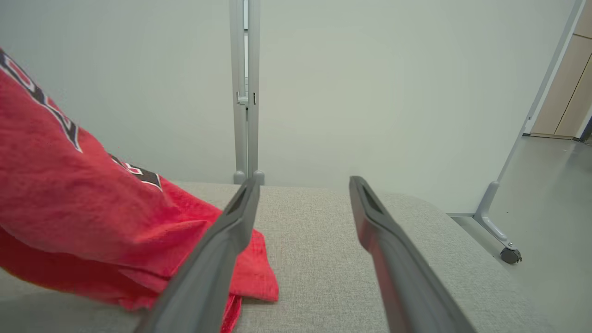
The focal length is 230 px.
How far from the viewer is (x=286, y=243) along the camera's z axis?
30.8cm

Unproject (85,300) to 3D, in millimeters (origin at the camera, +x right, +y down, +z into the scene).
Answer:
(-208, 134, 215)

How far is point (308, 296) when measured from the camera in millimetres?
243

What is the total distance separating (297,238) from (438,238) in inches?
9.12

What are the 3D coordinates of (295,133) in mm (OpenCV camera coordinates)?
(1, -88, 632)

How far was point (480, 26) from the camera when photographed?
21.39 inches

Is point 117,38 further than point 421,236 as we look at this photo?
Yes

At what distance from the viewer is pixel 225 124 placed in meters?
0.612

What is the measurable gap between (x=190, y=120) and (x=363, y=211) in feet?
2.018

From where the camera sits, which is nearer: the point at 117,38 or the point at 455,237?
the point at 455,237

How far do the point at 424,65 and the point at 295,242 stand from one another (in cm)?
55.7

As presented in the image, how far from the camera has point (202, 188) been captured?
0.427 m

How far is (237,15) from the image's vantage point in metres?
0.514

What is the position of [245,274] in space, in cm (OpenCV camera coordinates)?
(-5.3, 11.5, 23.9)

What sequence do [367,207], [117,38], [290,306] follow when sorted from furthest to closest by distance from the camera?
[117,38] → [290,306] → [367,207]

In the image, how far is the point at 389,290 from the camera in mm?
66

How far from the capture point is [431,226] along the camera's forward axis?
1.279 feet

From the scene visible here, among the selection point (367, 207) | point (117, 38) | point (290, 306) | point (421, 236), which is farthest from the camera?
point (117, 38)

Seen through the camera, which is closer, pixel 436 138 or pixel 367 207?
pixel 367 207

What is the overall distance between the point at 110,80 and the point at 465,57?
0.909m

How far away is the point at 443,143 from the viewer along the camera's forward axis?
2.179 ft

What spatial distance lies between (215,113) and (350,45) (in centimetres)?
38.1

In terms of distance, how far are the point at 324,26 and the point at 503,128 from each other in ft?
1.974
